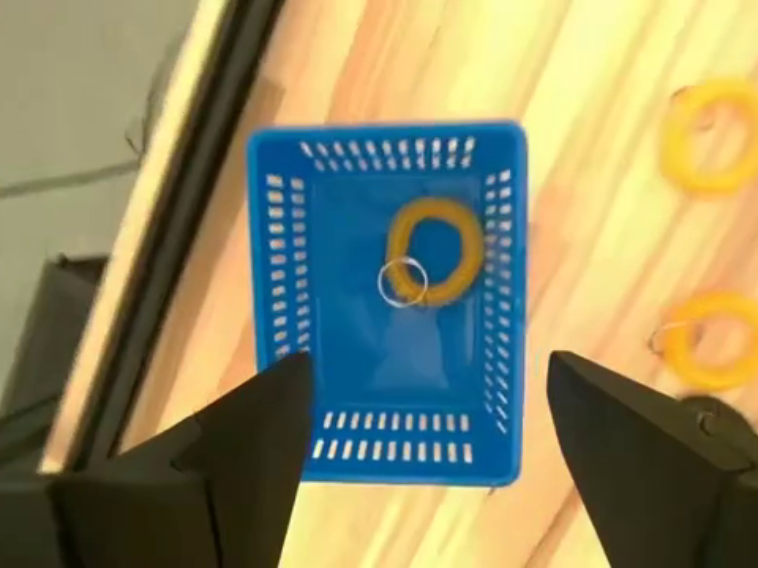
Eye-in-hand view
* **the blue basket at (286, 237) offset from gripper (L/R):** 0.057 m left
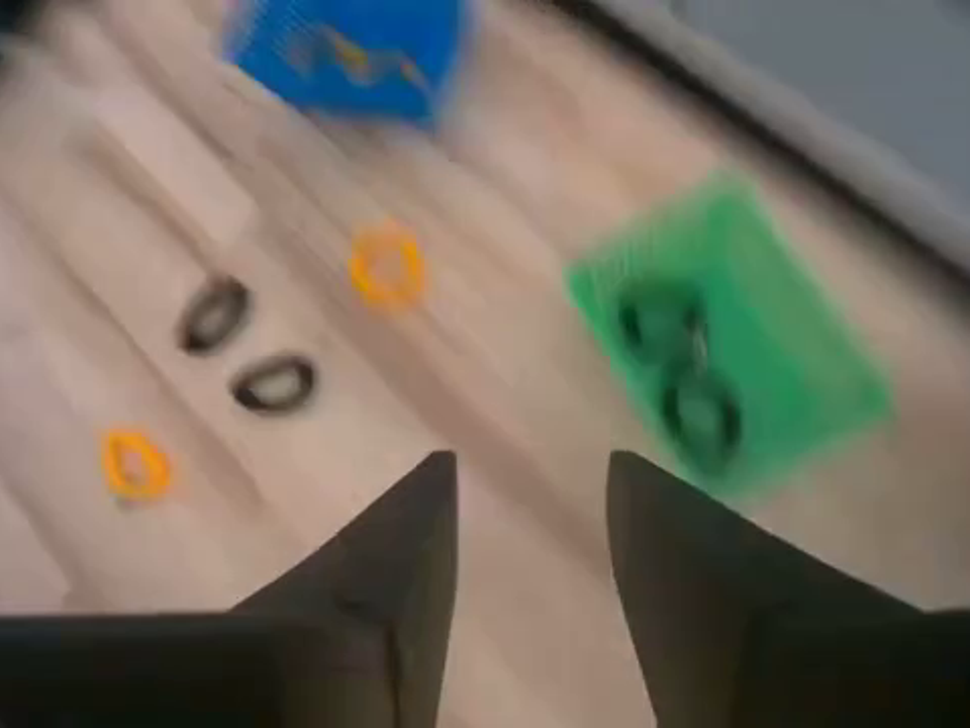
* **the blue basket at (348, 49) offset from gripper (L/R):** 0.102 m left
